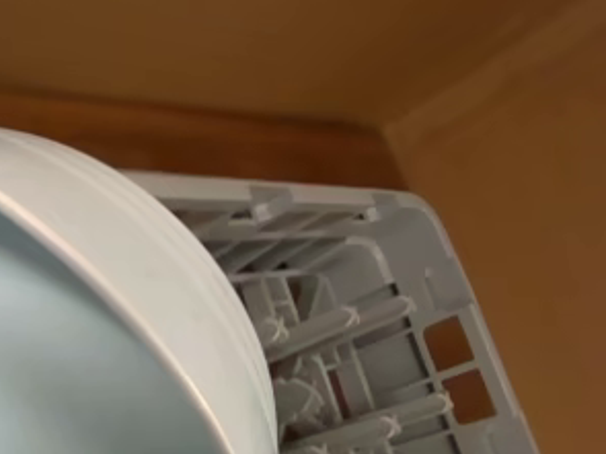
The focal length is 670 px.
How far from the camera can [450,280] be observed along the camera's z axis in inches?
15.61

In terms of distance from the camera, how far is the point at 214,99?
0.448 m

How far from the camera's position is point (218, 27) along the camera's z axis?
371 millimetres

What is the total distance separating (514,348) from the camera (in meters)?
0.587

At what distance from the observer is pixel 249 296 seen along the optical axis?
1.279ft

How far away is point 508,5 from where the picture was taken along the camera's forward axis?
0.512 metres

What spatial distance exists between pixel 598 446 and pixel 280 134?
0.364 meters

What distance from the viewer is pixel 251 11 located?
36.9cm

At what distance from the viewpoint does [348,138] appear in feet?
1.943

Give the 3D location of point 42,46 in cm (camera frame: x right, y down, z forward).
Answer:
(-12.6, -8.7, 31.8)

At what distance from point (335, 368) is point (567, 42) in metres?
0.331

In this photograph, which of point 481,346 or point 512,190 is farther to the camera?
point 512,190

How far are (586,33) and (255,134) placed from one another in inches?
10.91

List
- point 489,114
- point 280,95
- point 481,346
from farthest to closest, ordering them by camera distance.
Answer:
point 489,114 → point 280,95 → point 481,346

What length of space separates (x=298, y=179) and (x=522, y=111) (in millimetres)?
210

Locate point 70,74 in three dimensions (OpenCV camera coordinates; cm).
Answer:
(-12.4, -8.1, 35.3)

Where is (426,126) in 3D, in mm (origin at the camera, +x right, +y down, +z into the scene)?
(112, -92, 623)

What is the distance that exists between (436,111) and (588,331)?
9.06 inches

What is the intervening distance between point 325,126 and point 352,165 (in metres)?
0.040

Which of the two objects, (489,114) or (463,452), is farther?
(489,114)

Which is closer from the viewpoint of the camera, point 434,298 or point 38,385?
point 38,385

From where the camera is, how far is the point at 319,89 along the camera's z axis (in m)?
0.507

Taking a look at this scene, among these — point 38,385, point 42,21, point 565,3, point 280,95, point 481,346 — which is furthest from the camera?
point 565,3
